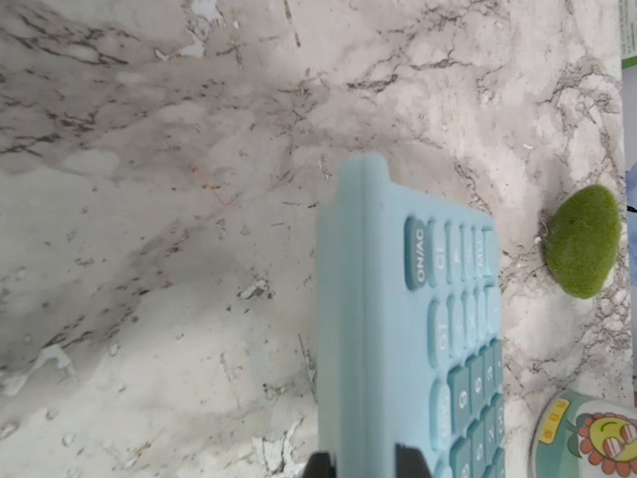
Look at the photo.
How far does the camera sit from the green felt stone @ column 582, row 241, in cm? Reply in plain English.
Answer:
Measured from the camera, the green felt stone @ column 582, row 241 is 26.4 centimetres away.
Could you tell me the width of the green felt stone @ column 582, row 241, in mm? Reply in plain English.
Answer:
The green felt stone @ column 582, row 241 is roughly 51 millimetres across.
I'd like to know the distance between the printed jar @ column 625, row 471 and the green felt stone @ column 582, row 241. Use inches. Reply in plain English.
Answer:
The segment joining the printed jar @ column 625, row 471 and the green felt stone @ column 582, row 241 has a length of 4.9 inches.
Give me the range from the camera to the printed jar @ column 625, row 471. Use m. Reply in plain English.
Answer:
From the lens, the printed jar @ column 625, row 471 is about 0.240 metres away.
